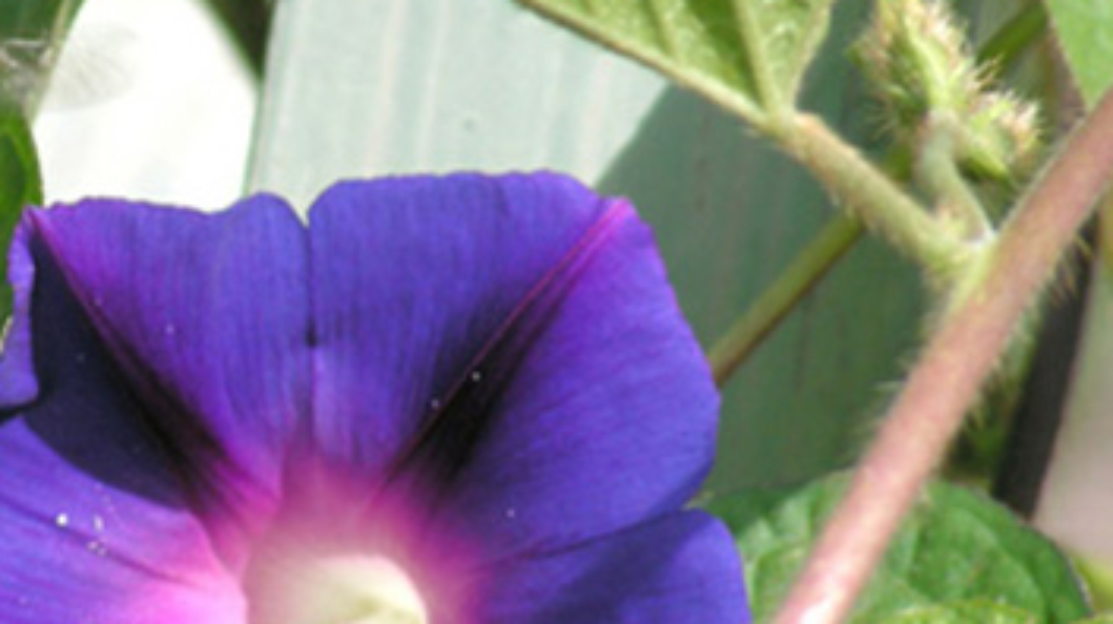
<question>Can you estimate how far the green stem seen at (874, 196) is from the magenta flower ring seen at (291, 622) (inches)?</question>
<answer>2.1</answer>
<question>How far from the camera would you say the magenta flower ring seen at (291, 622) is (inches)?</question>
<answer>11.9</answer>
